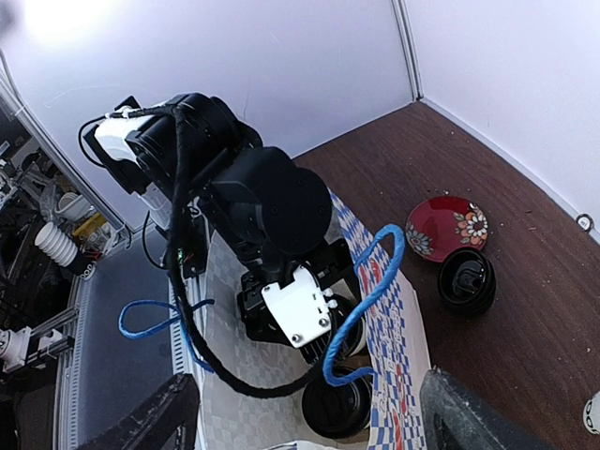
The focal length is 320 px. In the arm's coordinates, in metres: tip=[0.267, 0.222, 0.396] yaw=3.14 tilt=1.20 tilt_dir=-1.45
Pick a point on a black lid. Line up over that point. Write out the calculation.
Black lid: pixel (465, 277)
Going straight down, the gripper lands at: (393, 444)
Error right in the picture ≈ 0.144 m
Error up in the picture ≈ 0.212 m
Picture right, in the arm's axes = (cos(yaw), sin(yaw)) = (cos(3.14), sin(3.14)) = (-1.000, 0.002)
Picture up, in the arm's axes = (-sin(yaw), cos(yaw)) = (-0.002, -1.000)
Move = error right · picture right + error up · picture up = 0.144 · (-1.000, 0.002) + 0.212 · (-0.002, -1.000) = (-0.144, -0.212) m
Goal = tip + move = (0.267, 0.222) + (-0.144, -0.212) = (0.123, 0.010) m
Distance to move = √((-0.144)² + (-0.212)²) = 0.256 m
Lined up before moving (within 0.02 m)? 0.256 ≥ 0.02, so no
